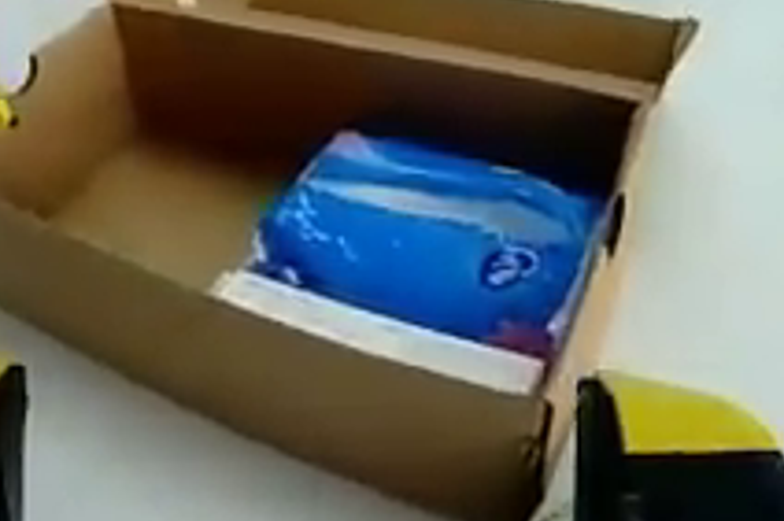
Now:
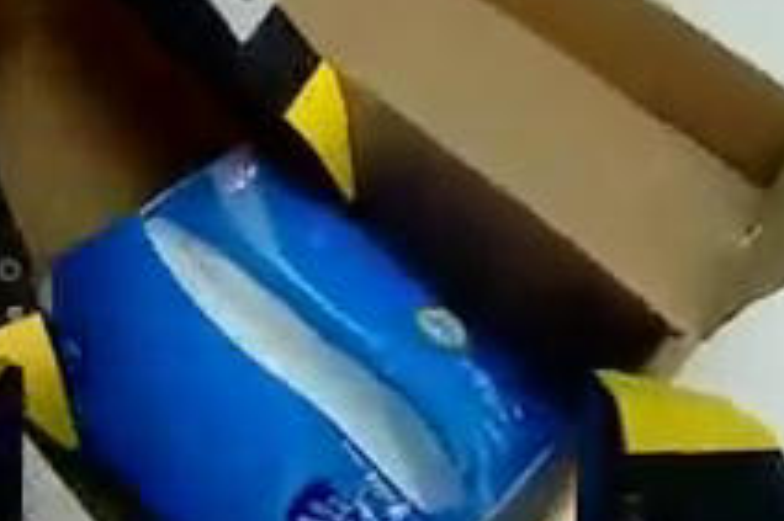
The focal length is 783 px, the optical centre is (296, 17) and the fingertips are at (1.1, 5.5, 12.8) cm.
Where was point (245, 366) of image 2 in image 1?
[408, 221]
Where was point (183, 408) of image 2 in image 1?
[383, 264]
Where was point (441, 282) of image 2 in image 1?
[493, 156]
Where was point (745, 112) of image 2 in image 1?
[640, 42]
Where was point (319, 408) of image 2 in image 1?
[463, 221]
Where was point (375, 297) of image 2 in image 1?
[460, 166]
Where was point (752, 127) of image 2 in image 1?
[648, 49]
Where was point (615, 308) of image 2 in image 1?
[600, 110]
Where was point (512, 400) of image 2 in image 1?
[569, 190]
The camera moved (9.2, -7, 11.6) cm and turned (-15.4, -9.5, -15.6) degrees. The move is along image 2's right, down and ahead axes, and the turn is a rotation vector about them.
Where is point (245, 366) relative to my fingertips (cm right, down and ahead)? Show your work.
Same point in image 1: (408, 221)
Lens distortion: noticeable, but triangulation still works here
Without the rotation = (408, 221) rotated by (15.4, 9.5, 15.6) degrees = (506, 51)
Disparity in y = 51 - 366 = -315 px
Pixels from centre = 51 - 17 = 34 px
Depth = (focal length * move down - pixels from centre * move ahead) / disparity = (783 * (-7) - 34 * 11.6) / (-315) = (-5481 - 394.4) / (-315) = -5875.4 / (-315) = 18.7 cm
Right of the camera ≈ -1.3 cm
Down from the camera ≈ 8.9 cm
From the fingertips = (right, down, depth) - fingertips = (-1.3, 8.9, 18.7) - (1.1, 5.5, 12.8) = (-2.4, 3.4, 5.9) cm
Between the fingers? no
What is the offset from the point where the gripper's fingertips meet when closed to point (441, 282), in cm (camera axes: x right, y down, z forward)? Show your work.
Same point in image 1: (493, 156)
Lens distortion: noticeable, but triangulation still works here
Without the rotation = (493, 156) rotated by (15.4, 9.5, 15.6) degrees = (613, 15)
Disparity in y = 15 - 282 = -267 px
Pixels from centre = 15 - 17 = -2 px
Depth = (focal length * move down - pixels from centre * move ahead) / disparity = (783 * (-7) - (-2) * 11.6) / (-267) = (-5481 - (-23.2)) / (-267) = -5457.8 / (-267) = 20.4 cm
Right of the camera ≈ 4.0 cm
Down from the camera ≈ 7.3 cm
From the fingertips = (right, down, depth) - fingertips = (4.0, 7.3, 20.4) - (1.1, 5.5, 12.8) = (2.9, 1.8, 7.6) cm
Between the fingers? no
